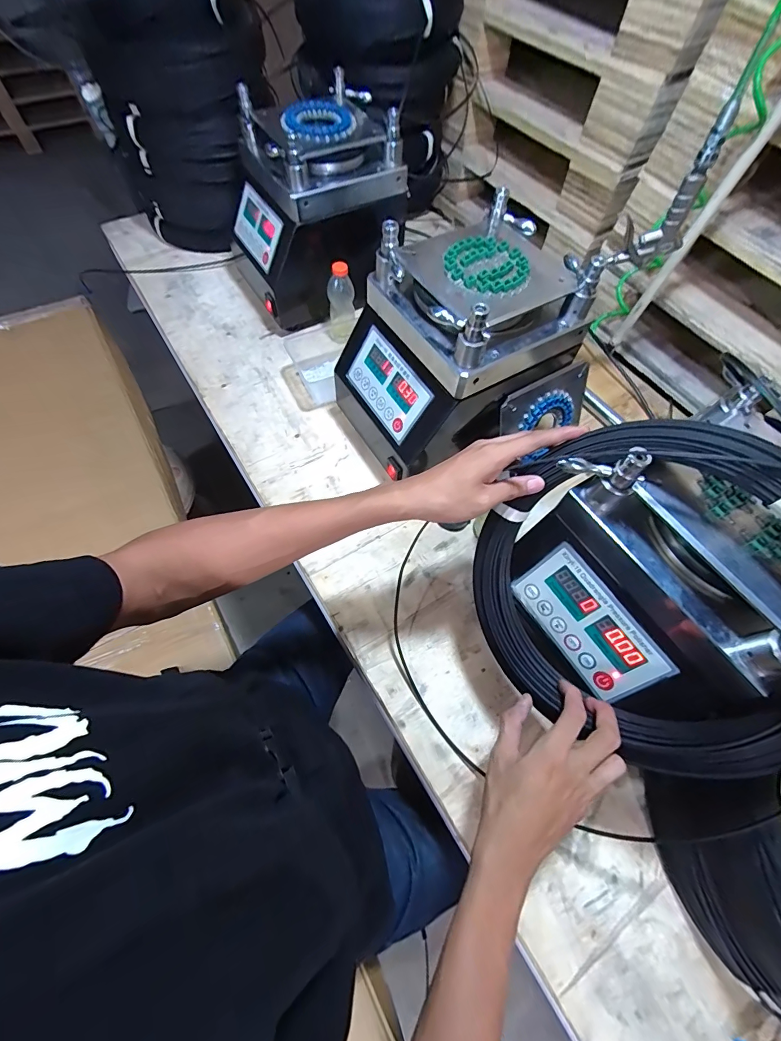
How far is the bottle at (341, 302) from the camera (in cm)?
74.8
